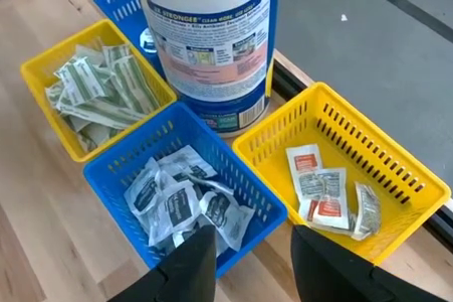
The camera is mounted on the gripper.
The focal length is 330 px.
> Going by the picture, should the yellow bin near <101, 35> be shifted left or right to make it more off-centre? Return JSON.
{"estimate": "left"}
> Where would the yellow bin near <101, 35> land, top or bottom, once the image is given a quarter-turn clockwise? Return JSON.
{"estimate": "top"}
